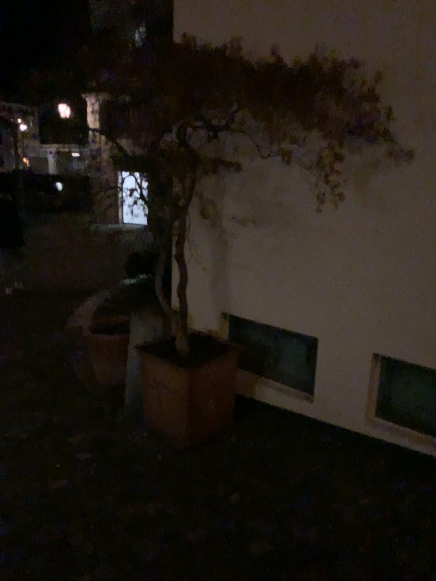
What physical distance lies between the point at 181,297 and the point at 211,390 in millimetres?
732

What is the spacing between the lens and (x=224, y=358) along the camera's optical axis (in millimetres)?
2896

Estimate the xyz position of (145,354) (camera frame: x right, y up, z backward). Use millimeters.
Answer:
(-434, -423, -2889)

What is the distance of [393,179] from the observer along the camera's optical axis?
95.6 inches

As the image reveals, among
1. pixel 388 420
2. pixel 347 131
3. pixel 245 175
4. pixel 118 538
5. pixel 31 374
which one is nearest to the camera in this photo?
pixel 118 538

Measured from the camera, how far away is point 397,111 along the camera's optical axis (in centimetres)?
235

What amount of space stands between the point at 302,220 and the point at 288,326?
2.19ft

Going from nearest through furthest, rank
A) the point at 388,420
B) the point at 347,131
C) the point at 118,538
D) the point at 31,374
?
1. the point at 118,538
2. the point at 347,131
3. the point at 388,420
4. the point at 31,374

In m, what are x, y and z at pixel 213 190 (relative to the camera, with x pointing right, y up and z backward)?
(-0.02, 0.61, -3.13)

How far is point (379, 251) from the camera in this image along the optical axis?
2537mm

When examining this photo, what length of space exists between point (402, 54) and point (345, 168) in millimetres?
589

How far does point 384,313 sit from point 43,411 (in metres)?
2.41

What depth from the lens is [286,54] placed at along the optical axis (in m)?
2.71

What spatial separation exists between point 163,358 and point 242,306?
2.31ft

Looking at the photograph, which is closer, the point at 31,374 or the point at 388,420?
the point at 388,420

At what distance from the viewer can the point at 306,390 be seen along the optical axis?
3.04m

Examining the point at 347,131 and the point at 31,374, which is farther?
the point at 31,374

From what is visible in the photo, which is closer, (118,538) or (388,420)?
(118,538)

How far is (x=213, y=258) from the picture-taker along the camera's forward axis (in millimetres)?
3234

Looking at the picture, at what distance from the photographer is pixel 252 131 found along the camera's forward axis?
1.93m

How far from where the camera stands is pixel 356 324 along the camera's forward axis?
8.82ft

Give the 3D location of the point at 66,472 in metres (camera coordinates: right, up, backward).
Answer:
(-0.83, -1.04, -2.63)

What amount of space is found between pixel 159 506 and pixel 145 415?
2.77ft
